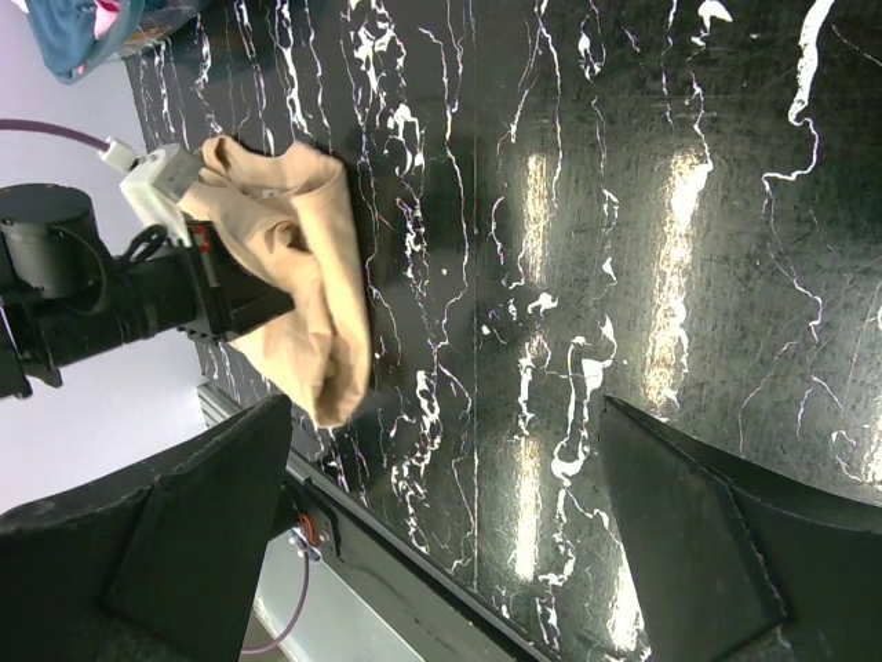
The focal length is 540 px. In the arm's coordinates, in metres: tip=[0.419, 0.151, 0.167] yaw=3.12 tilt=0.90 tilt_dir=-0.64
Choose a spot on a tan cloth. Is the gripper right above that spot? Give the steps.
Tan cloth: at (292, 237)
Where the gripper would land: (682, 286)
Gap right in the picture: about -0.313 m
Gap up in the picture: about -0.022 m (measured in the arm's xy plane; from this camera angle, the point appears above the landing spot)
Picture right, in the arm's axes = (cos(yaw), sin(yaw)) = (cos(3.12), sin(3.12)) = (-1.000, 0.022)
Picture up, in the arm's axes = (-sin(yaw), cos(yaw)) = (-0.022, -1.000)
Move = gap right * picture right + gap up * picture up = -0.313 * (-1.000, 0.022) + (-0.022) * (-0.022, -1.000) = (0.313, 0.015) m
Target = tip + move = (0.419, 0.151) + (0.313, 0.015) = (0.732, 0.166) m
Length of the move = sqrt(0.313^2 + 0.015^2) = 0.313 m
Lined up (within 0.02 m)? 0.313 >= 0.02, so no
